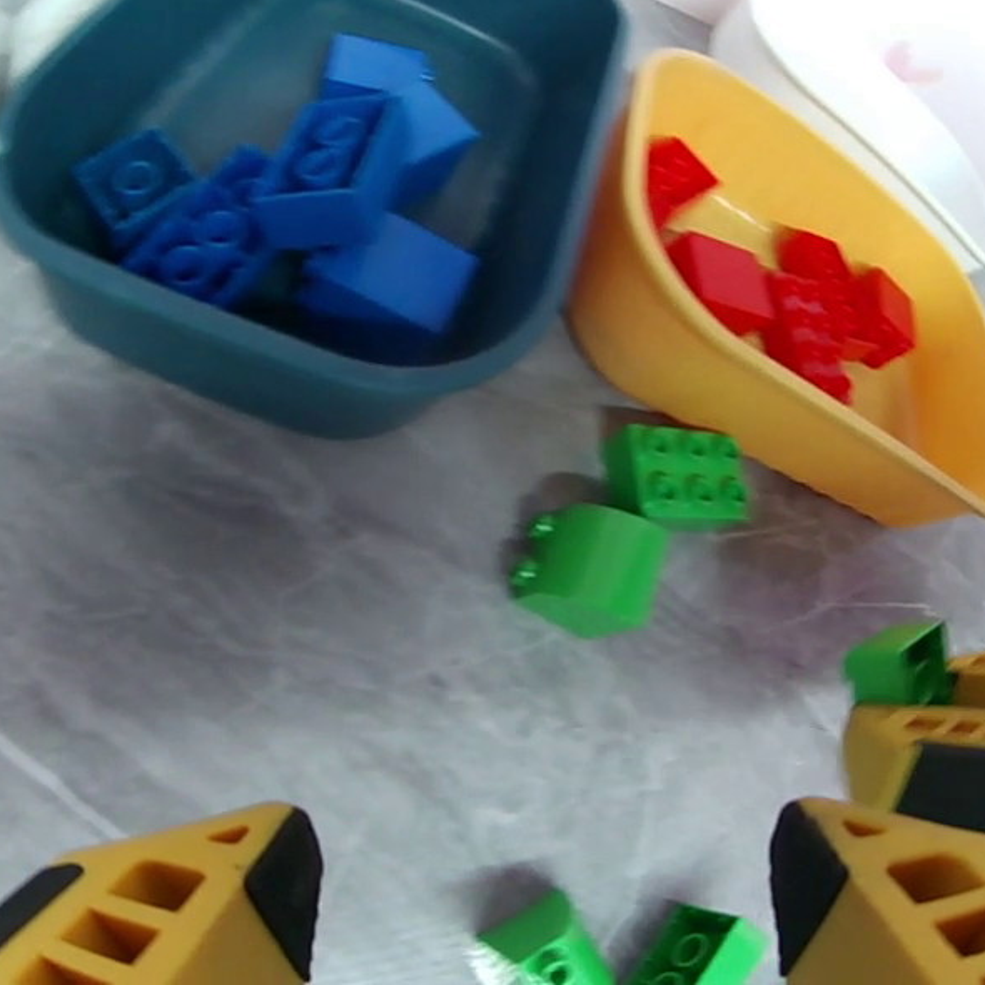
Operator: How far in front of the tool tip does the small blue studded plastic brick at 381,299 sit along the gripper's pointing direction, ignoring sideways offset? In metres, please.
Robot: 0.129
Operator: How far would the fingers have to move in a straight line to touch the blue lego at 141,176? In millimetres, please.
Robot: 205
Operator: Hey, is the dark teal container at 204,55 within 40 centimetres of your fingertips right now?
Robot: Yes.
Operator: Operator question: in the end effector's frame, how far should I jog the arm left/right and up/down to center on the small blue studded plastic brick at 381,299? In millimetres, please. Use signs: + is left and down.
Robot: +47, -47
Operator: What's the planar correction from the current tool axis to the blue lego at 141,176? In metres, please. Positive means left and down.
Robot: +0.124, -0.093
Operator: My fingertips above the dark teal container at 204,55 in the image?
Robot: No.
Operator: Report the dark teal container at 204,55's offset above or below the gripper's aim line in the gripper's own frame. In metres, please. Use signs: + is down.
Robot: -0.142
